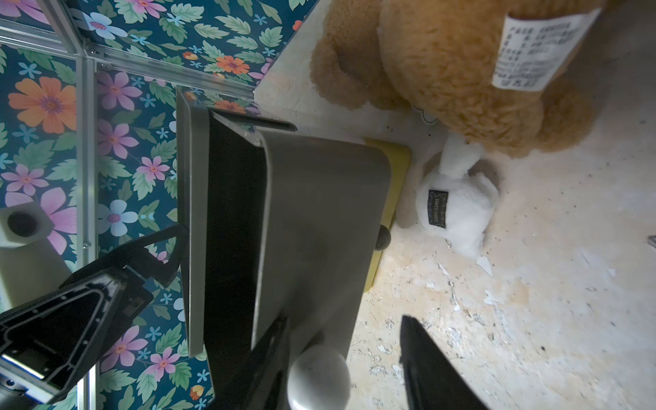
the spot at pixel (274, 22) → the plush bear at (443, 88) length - 540 millimetres
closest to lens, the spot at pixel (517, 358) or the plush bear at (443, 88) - the plush bear at (443, 88)
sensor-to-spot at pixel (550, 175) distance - 173 millimetres
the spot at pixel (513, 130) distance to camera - 121 millimetres
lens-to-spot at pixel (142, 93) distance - 638 millimetres
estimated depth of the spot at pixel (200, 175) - 149 millimetres
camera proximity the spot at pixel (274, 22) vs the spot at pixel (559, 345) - the spot at pixel (559, 345)
